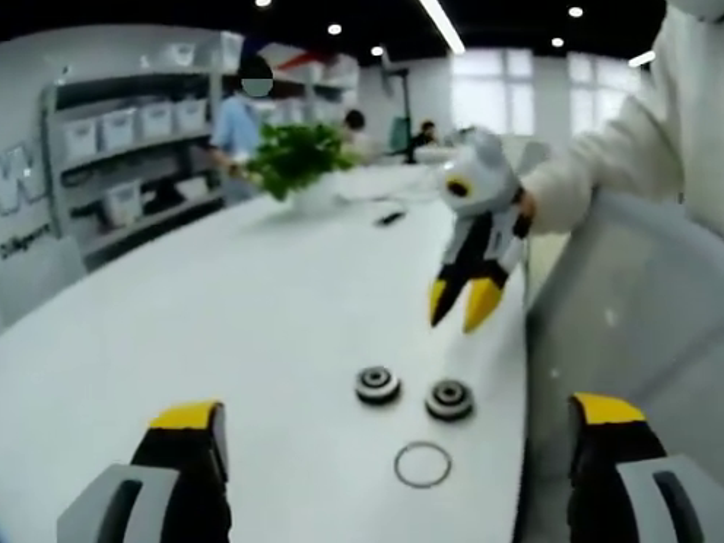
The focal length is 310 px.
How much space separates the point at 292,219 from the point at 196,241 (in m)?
0.319

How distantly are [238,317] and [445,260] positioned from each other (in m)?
0.313

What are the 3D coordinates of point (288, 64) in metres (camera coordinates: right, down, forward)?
(-1.019, -2.635, 3.303)

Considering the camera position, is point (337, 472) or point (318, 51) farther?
point (318, 51)

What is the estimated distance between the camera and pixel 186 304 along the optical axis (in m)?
0.499

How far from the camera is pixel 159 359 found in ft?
1.161

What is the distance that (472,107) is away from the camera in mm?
4271

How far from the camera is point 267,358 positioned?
351 mm

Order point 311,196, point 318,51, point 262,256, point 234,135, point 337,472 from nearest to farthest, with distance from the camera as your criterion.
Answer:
1. point 337,472
2. point 262,256
3. point 311,196
4. point 234,135
5. point 318,51

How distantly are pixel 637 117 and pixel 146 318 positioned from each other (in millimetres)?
816

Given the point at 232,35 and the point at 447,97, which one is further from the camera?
the point at 447,97

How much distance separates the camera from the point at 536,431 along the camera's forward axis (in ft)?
0.761

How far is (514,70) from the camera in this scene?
374.4 centimetres

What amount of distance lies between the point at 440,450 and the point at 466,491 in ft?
0.145

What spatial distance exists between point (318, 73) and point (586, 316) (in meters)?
3.954

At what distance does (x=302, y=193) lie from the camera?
91.0cm

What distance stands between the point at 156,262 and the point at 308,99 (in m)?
3.259

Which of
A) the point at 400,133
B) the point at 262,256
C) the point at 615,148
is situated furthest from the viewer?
the point at 400,133

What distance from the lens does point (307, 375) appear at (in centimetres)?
31.9

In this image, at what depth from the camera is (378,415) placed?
26.0 centimetres

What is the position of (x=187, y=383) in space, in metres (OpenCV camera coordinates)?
(-0.210, 0.133, 0.313)

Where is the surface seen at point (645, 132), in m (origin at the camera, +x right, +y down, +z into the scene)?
(0.347, -0.171, 0.233)

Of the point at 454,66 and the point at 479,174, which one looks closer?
the point at 479,174
